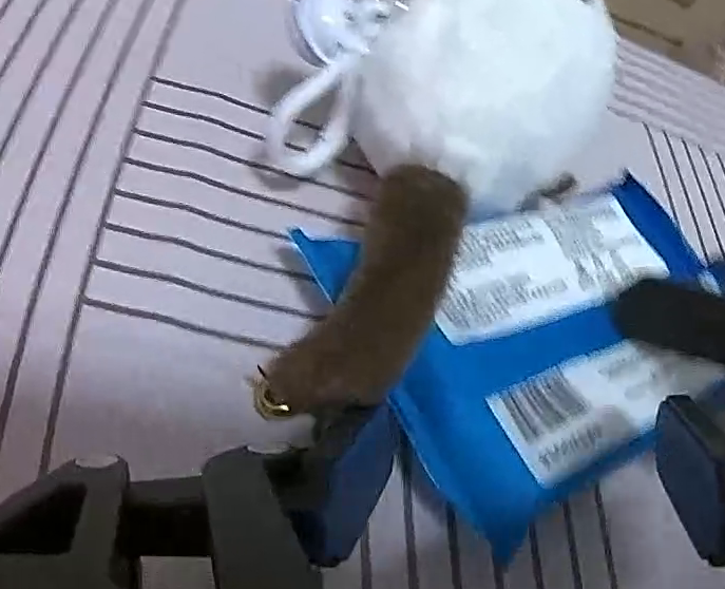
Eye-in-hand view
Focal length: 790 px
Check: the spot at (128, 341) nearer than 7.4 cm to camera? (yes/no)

No

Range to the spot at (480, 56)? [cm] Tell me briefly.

Roughly 17 cm.

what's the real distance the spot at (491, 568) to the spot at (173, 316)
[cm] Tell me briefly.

Just about 9 cm.

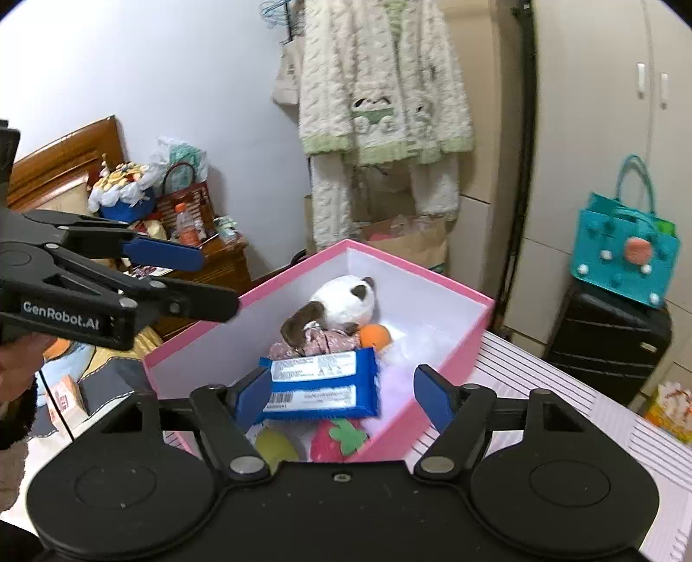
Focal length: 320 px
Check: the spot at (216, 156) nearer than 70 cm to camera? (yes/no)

No

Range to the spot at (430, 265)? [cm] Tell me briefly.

Roughly 114 cm.

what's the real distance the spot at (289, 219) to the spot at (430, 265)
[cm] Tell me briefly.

Just about 74 cm.

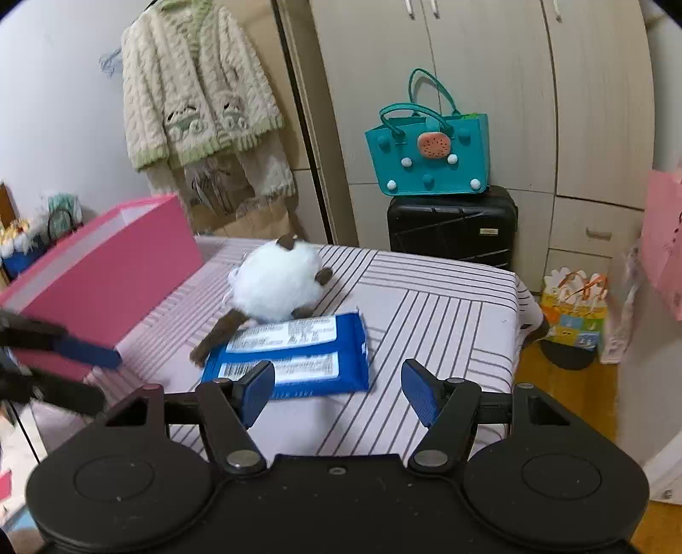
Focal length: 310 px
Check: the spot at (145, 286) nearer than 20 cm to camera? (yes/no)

No

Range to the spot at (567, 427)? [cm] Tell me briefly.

Roughly 6 cm.

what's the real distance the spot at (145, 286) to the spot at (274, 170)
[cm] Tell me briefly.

Just about 100 cm.

